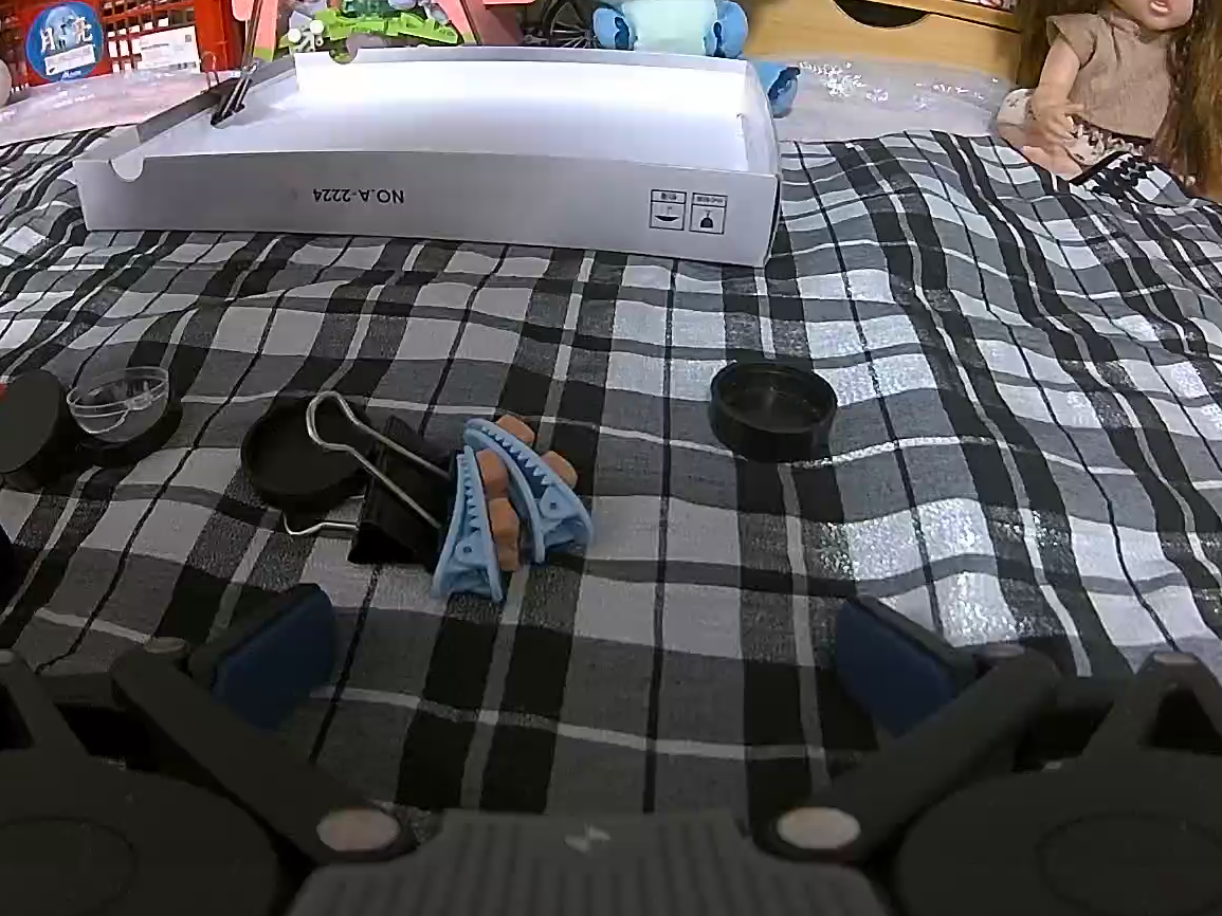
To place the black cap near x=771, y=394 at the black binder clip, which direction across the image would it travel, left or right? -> left
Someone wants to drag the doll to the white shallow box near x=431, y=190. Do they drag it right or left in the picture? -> left
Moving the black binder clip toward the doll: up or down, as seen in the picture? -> up
